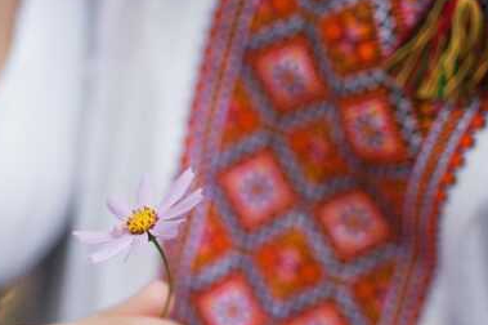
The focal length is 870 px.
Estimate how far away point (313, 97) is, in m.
0.506
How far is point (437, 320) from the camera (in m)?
0.509
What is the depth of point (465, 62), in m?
0.440
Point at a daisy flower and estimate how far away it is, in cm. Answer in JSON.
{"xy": [146, 222], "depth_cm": 32.9}
